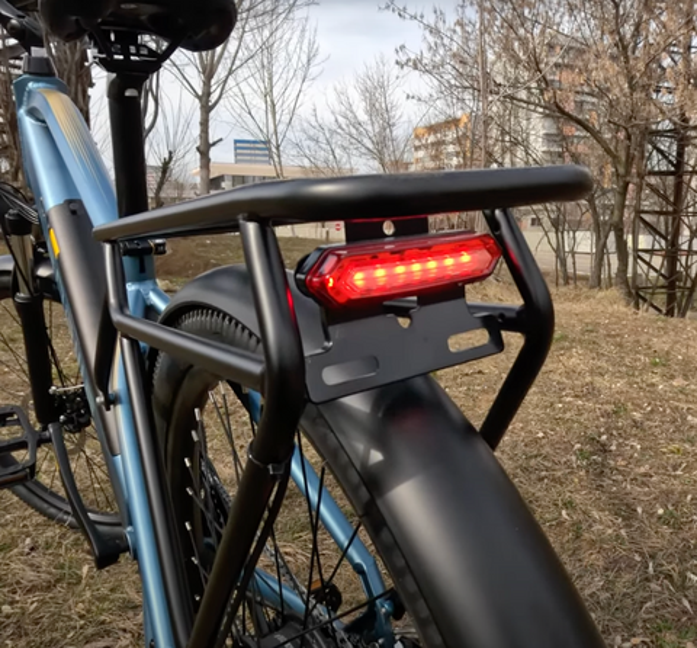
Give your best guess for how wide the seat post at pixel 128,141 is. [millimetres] Approximately 27mm
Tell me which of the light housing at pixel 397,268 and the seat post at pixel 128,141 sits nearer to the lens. The light housing
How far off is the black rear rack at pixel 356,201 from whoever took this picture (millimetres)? Approximately 506mm
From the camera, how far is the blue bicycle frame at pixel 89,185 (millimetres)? Approximately 925mm
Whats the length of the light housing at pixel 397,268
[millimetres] Approximately 111mm
